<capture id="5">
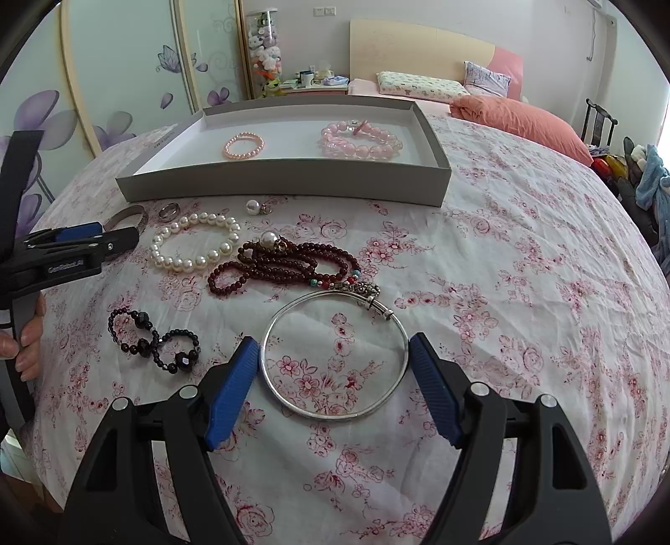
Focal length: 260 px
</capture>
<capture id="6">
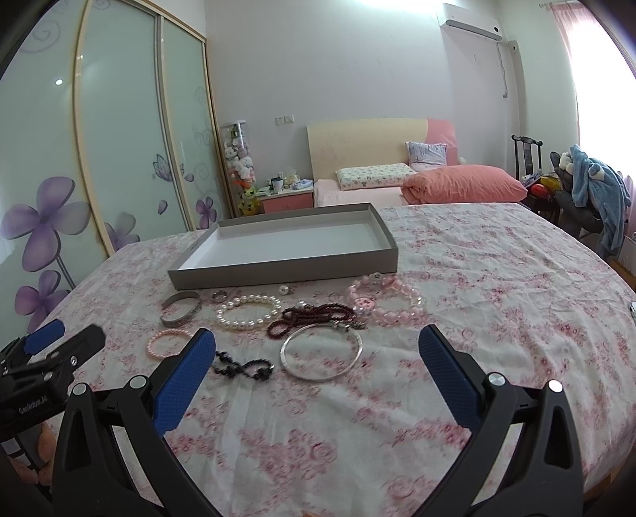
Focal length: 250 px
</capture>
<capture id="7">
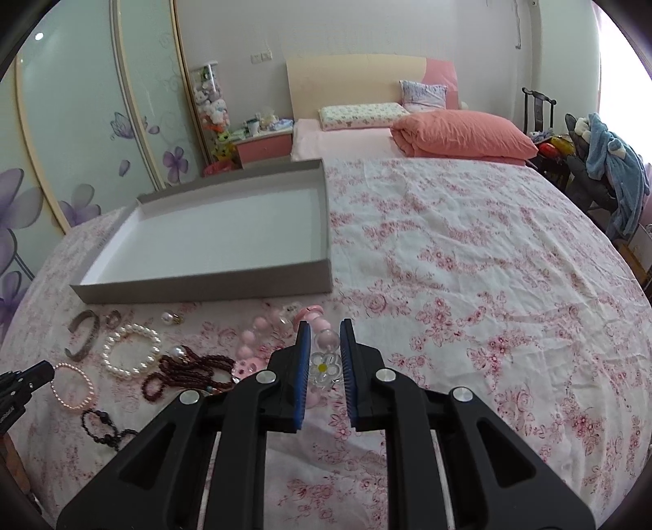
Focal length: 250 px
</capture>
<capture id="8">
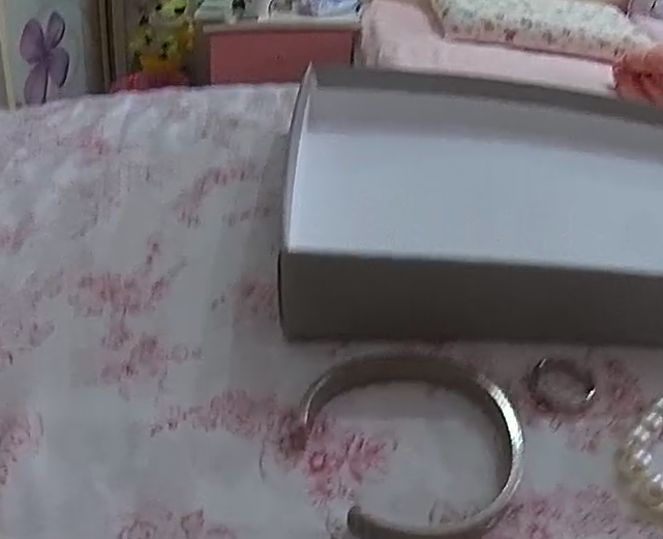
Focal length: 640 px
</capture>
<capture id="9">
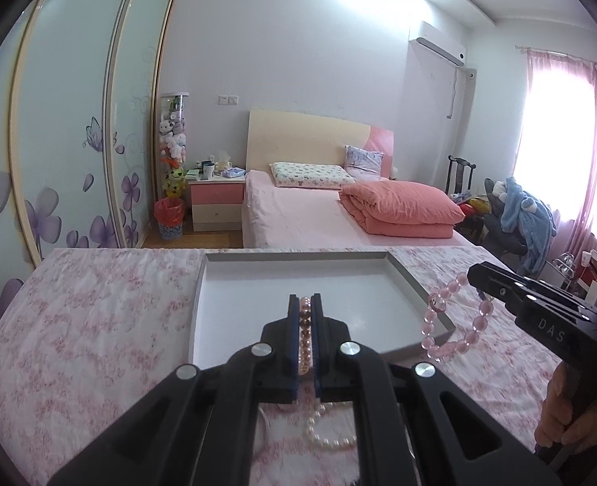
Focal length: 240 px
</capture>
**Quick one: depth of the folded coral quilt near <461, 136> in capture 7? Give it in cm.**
88.7

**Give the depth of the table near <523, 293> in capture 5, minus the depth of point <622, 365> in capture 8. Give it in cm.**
-7.1

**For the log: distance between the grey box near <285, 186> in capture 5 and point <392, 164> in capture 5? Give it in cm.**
8.3

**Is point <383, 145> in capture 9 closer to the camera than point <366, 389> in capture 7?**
no

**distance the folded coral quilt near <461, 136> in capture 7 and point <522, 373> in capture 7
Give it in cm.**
110.0

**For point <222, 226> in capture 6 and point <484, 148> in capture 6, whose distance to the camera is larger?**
point <484, 148> in capture 6

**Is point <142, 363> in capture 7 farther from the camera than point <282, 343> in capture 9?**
yes

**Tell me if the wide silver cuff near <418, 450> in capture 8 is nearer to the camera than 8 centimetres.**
no

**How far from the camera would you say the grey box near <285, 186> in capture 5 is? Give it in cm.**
19.1

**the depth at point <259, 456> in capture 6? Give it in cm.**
12.5

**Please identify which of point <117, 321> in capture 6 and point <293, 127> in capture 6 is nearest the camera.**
point <117, 321> in capture 6

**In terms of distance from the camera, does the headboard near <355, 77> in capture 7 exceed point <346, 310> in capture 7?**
yes

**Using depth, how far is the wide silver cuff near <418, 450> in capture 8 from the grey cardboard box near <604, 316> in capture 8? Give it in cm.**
8.5

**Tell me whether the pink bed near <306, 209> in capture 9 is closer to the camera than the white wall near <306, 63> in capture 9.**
yes

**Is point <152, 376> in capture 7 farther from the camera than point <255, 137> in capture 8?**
no

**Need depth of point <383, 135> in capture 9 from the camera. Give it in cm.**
223.0

